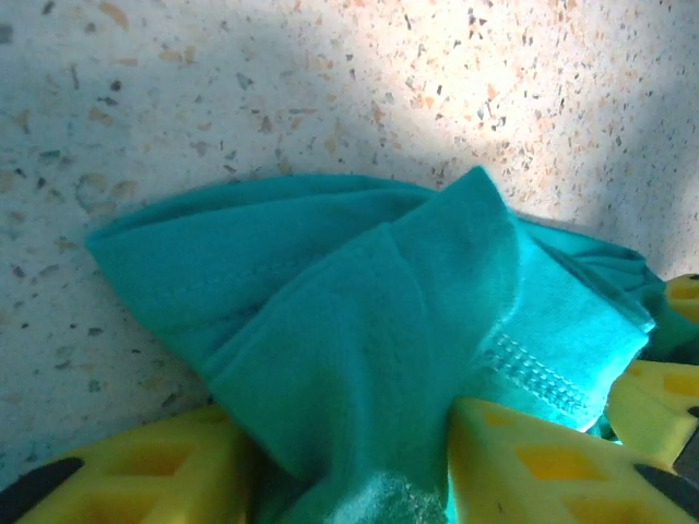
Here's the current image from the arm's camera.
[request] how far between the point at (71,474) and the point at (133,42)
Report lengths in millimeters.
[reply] 66 mm
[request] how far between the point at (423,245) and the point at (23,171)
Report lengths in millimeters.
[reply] 66 mm
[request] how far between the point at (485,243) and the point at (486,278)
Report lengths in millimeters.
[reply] 7 mm
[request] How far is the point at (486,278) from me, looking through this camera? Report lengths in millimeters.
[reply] 85 mm
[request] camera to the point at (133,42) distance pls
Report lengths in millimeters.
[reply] 66 mm
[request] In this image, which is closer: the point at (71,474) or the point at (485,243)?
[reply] the point at (71,474)
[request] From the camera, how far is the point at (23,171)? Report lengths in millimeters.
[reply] 61 mm
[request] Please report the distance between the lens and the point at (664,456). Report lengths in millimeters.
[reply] 133 mm
